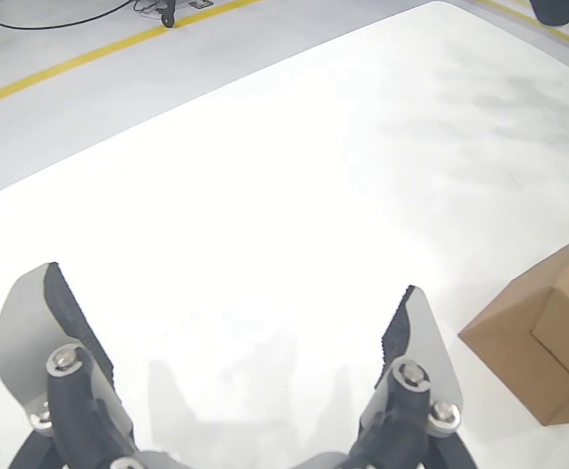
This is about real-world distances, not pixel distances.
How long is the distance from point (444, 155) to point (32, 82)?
1.871 m

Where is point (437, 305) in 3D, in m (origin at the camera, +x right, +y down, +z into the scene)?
(0.117, 0.055, 0.249)

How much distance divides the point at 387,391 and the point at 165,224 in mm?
219

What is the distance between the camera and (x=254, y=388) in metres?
0.190

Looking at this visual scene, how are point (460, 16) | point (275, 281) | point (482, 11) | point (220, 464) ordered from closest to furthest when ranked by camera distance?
1. point (220, 464)
2. point (275, 281)
3. point (460, 16)
4. point (482, 11)

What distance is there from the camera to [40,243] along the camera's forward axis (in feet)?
0.742

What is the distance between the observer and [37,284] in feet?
0.294

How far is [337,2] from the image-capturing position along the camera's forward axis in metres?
2.204

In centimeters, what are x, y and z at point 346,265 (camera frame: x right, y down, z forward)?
(4.9, 2.5, 25.8)

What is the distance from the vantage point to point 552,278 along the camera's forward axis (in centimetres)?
18.7

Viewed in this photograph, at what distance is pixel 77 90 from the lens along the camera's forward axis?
1.414 metres

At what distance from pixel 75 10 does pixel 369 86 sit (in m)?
2.405

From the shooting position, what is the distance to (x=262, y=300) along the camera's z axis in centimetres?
22.8

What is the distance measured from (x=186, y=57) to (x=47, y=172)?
1.638 m

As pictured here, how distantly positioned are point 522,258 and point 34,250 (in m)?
0.409

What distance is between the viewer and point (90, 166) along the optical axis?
0.281 m

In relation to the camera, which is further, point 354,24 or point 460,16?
point 354,24

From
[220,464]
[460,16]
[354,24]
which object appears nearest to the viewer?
[220,464]

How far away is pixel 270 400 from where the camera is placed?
18.8cm

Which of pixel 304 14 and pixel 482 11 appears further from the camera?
pixel 482 11

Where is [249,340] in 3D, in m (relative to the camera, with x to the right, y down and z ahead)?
(-0.024, 0.073, 0.208)

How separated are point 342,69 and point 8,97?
169.3 centimetres

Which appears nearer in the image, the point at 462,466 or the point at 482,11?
the point at 462,466
